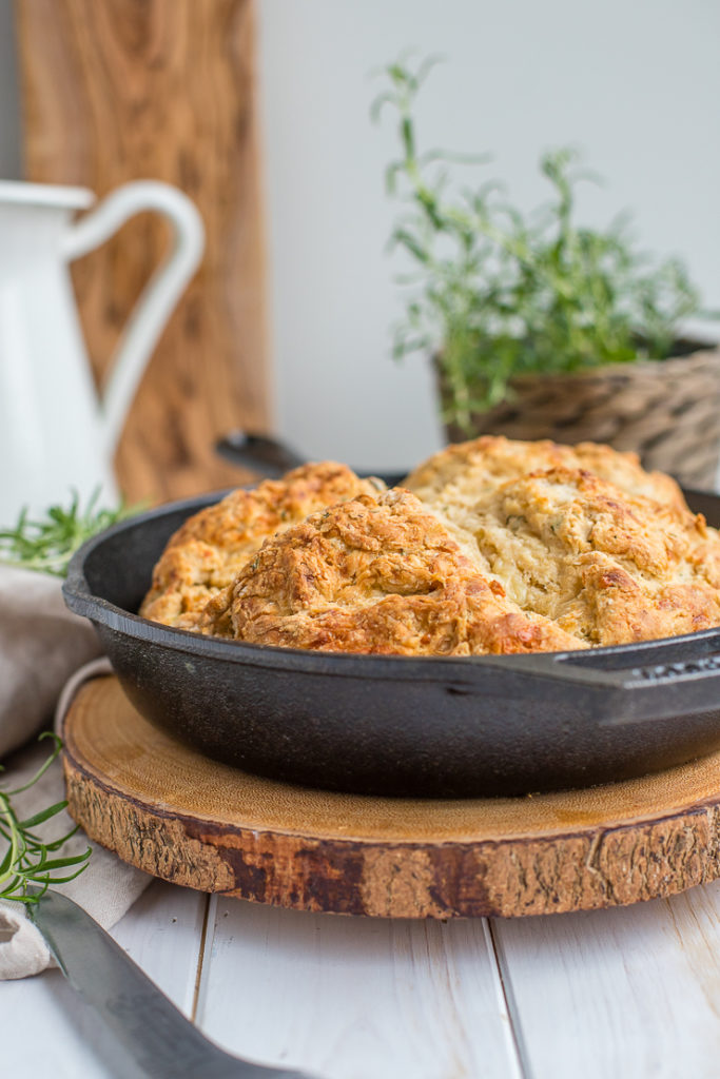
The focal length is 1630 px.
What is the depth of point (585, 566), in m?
0.48
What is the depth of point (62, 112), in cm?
90.2
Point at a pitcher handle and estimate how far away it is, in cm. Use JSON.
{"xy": [153, 293], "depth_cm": 80.1}
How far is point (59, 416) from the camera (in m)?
0.72
